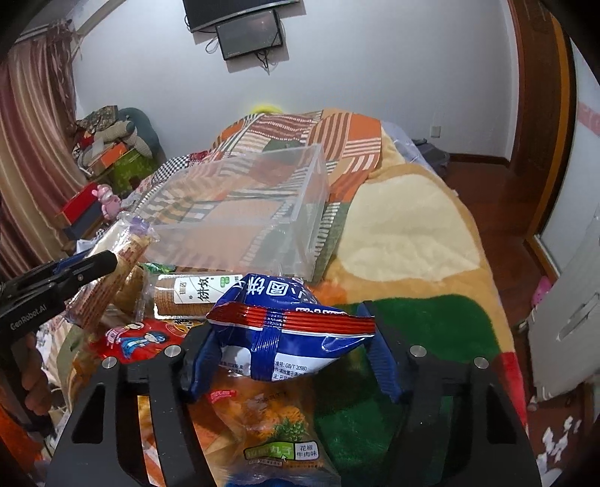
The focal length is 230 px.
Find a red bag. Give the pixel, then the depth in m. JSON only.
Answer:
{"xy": [139, 337], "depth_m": 0.126}

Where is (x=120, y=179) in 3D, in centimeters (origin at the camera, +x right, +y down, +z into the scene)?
(-122.6, -49.2, 125.7)

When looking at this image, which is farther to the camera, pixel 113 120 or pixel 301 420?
pixel 113 120

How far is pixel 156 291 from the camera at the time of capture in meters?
0.168

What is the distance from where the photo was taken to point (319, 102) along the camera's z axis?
133.8cm

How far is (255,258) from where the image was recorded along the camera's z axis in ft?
0.740

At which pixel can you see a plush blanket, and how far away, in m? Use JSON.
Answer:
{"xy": [408, 224], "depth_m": 0.244}

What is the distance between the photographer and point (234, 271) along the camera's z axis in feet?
0.840

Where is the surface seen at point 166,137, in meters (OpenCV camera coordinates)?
(-1.018, -0.895, 1.509)

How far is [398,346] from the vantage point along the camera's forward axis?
0.248ft

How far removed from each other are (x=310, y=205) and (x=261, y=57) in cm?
150.1

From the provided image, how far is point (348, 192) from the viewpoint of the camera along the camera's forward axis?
30.8 centimetres

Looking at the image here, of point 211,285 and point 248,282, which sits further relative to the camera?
point 211,285

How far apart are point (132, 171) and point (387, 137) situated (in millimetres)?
1662

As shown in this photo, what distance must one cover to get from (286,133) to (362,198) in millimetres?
500

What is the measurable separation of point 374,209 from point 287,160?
135 mm

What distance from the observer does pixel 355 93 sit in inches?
49.71

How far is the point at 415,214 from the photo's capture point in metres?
0.248

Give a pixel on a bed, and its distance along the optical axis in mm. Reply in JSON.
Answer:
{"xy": [431, 239], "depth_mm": 228}

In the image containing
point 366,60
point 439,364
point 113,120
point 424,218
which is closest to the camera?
point 439,364
